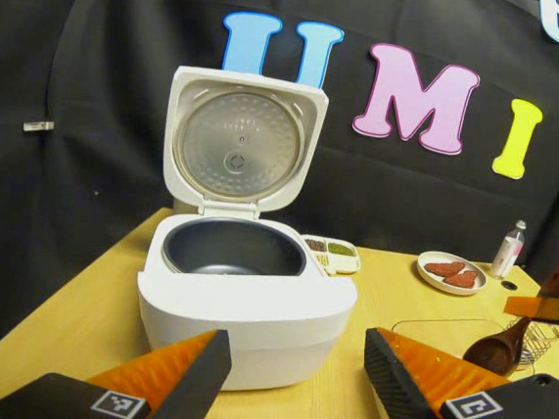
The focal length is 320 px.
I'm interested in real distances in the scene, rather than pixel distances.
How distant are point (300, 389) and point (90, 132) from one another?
0.878m

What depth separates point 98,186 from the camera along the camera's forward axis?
84.2 centimetres

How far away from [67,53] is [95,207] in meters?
0.550

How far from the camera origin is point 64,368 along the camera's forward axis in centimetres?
28.3

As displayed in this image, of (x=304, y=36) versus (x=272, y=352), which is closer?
(x=272, y=352)

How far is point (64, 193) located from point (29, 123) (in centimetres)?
26.8

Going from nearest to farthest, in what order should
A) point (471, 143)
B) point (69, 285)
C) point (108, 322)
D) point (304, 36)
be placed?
1. point (108, 322)
2. point (69, 285)
3. point (304, 36)
4. point (471, 143)

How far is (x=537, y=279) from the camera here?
788 mm

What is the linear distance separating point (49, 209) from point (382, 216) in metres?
1.009

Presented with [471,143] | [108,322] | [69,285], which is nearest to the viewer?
[108,322]

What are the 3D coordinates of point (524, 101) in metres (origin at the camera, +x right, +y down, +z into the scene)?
(0.771, -0.376, 0.706)

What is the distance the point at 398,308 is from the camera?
1.888ft

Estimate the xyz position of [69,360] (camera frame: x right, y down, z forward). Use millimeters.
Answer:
(-282, 233, 300)

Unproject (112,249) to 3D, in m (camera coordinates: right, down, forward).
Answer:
(-0.362, 0.102, 0.605)

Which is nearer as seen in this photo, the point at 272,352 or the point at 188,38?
the point at 272,352

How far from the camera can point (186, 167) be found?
18.69 inches

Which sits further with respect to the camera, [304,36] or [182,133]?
[304,36]

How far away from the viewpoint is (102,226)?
916 mm

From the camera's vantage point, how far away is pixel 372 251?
841 millimetres

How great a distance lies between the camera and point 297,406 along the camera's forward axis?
32.3cm

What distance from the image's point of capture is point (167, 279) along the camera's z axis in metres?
0.281

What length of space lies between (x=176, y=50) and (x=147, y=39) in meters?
0.097

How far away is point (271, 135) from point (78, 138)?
0.652 m
